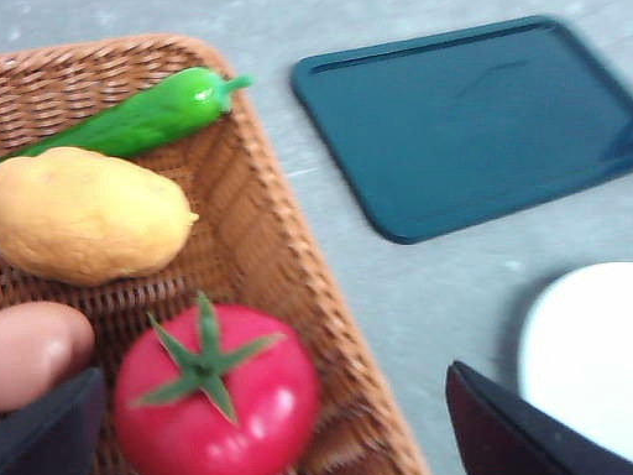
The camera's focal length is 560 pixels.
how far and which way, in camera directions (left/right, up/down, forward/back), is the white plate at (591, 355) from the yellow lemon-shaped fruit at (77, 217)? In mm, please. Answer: right by 269; down by 76; forward by 75
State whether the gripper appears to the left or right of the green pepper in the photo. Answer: right
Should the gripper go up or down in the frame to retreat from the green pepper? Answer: down
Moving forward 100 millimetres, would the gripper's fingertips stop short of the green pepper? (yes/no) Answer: Yes
